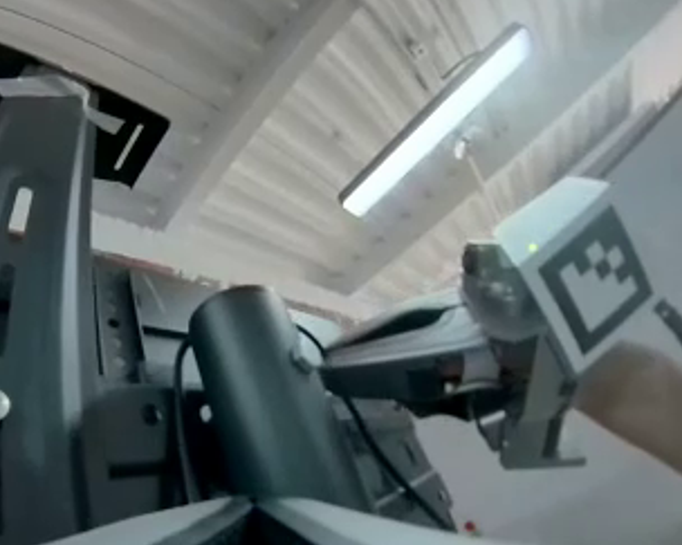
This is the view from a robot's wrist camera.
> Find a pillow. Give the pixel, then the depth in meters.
Pillow not found.
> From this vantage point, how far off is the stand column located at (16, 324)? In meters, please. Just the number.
0.08
